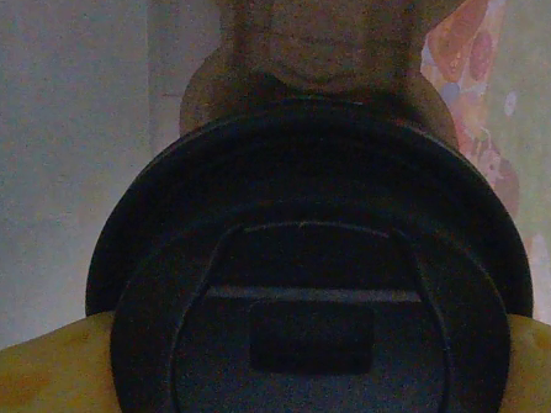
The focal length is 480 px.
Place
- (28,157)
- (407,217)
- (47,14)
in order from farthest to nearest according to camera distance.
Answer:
(28,157), (47,14), (407,217)

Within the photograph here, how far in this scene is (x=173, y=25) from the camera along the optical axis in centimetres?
19.9

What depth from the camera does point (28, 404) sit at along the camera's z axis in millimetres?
66

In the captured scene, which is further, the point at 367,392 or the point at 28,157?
the point at 28,157

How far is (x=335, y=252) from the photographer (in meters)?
0.07

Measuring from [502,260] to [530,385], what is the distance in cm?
2.2

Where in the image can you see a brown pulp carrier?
(316,24)

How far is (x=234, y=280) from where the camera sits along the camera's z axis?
0.244ft

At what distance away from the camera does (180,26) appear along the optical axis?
7.83 inches

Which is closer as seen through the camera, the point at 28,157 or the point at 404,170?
the point at 404,170

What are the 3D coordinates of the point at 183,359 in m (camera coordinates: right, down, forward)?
(-0.015, 0.024, 0.079)

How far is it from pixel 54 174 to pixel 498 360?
20.7cm

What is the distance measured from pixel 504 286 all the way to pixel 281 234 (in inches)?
1.85

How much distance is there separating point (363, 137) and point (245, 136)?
0.066 ft

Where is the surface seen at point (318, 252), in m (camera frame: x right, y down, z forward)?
(0.006, 0.007, 0.072)

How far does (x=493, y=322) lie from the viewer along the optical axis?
75 mm

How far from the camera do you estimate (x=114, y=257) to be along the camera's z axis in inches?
3.64

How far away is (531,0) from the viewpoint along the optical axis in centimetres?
11.4
